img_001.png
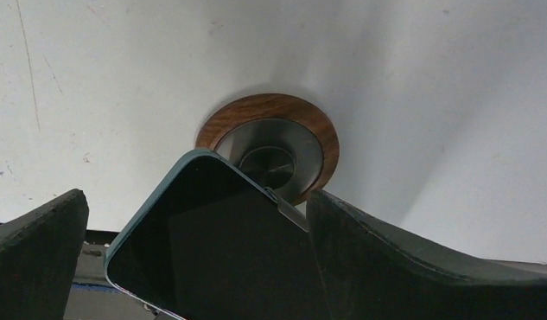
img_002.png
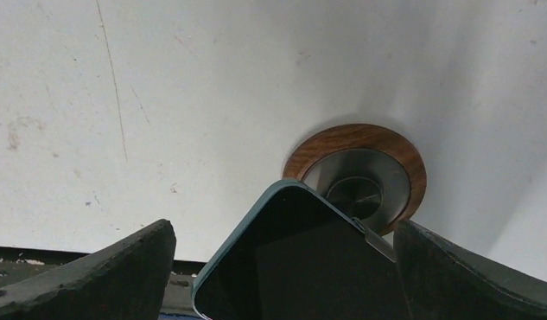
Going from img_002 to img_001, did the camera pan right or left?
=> Right
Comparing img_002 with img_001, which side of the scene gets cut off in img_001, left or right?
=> Left
